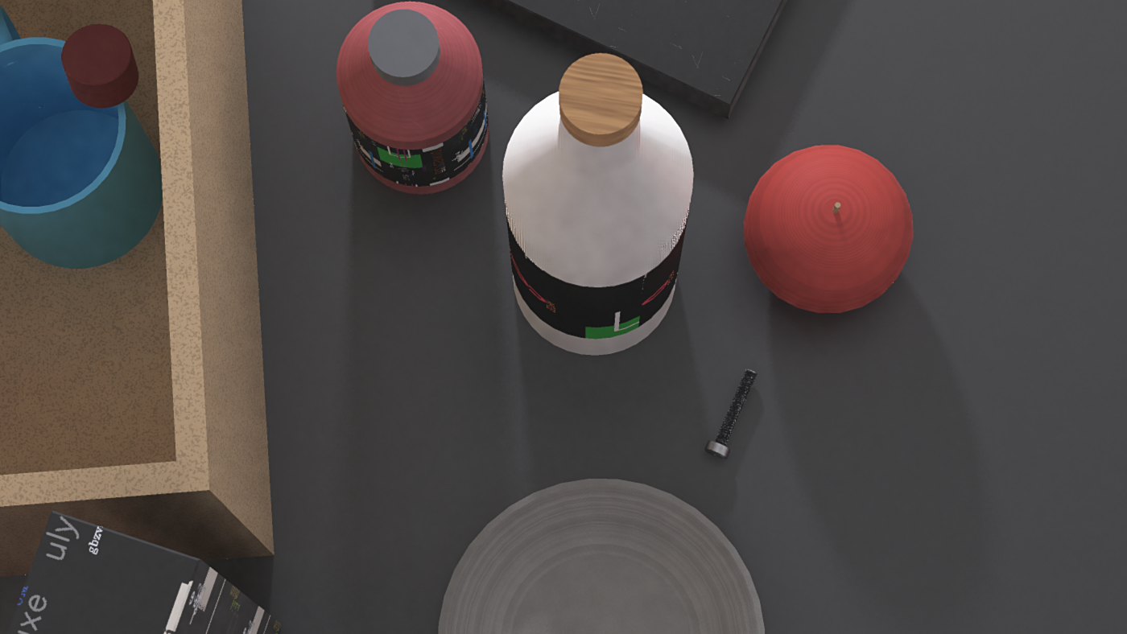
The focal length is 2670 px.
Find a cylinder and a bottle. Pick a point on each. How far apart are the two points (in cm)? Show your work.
Cylinder: at (100, 66), depth: about 112.2 cm
Bottle: at (414, 96), depth: about 114.2 cm
Gap in the image plane: about 13.2 cm
Depth gap = 114.2 - 112.2 = 2.0 cm
Total distance = sqrt(gap in the image plane^2 + depth gap^2) = sqrt(13.2^2 + 2.0^2) = 13.4 cm
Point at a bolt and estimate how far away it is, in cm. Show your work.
Pixel: (731, 417)
Edge pixels: (714, 456), (756, 372)
Apparent span = sqrt((756 - 714)^2 + (456 - 372)^2) = 94 px
Physical span: about 4.4 cm
Distance from the camera = focal length * physical span / apparent span = 2670 * 4.4 / 94 = 125.0 cm
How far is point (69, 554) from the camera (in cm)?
94.8
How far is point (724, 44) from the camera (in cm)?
124.1
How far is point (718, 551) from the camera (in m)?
1.20
